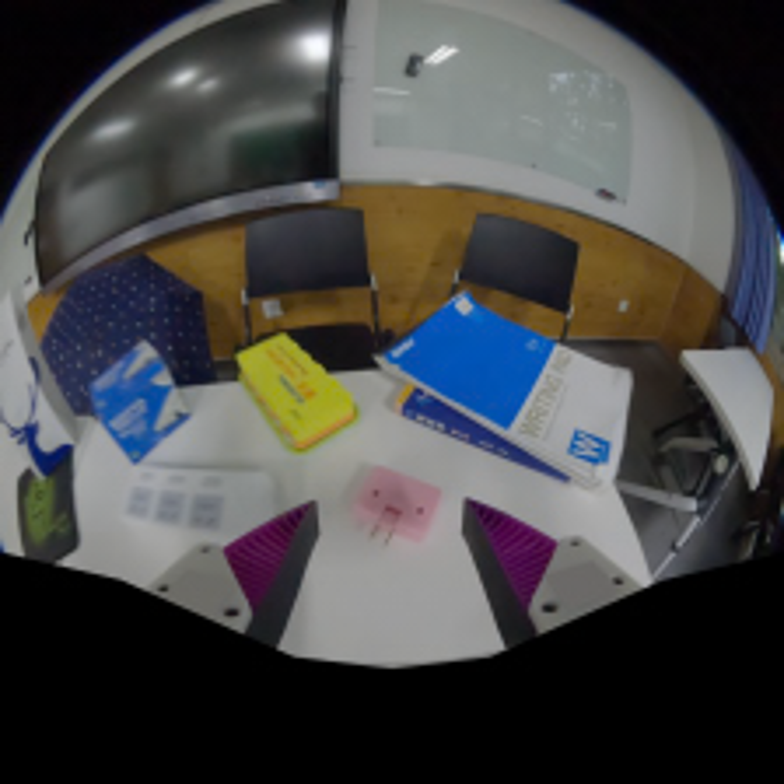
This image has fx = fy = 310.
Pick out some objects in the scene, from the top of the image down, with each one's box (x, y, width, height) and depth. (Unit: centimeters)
black chair: [242, 206, 143, 165], 94.4 cm
black chair: [452, 214, 126, 129], 99.3 cm
blue and white book: [374, 294, 260, 192], 33.1 cm
white folding table: [63, 371, 588, 294], 20.0 cm
dark blue book: [396, 385, 174, 98], 33.7 cm
pink plug adapter: [354, 466, 87, 76], 24.4 cm
white power strip: [122, 466, 158, 66], 22.2 cm

